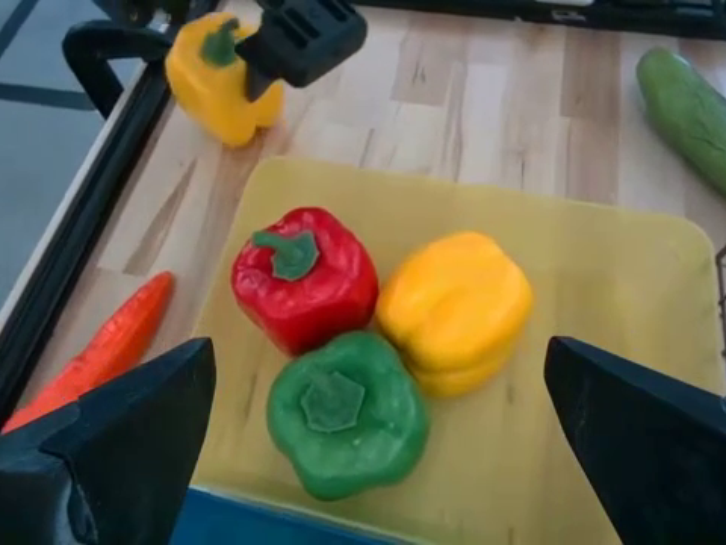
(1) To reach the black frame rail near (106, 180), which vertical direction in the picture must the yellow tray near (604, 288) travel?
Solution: up
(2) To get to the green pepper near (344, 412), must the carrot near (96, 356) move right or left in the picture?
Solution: right
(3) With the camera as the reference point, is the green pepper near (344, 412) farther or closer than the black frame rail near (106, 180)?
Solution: closer
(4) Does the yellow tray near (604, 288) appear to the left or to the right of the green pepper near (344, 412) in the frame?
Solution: right
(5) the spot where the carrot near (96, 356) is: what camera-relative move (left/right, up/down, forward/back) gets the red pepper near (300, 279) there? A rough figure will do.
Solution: left: 128 millimeters, then down: 47 millimeters, then forward: 48 millimeters
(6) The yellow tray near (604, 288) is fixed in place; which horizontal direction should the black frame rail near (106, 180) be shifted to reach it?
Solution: right
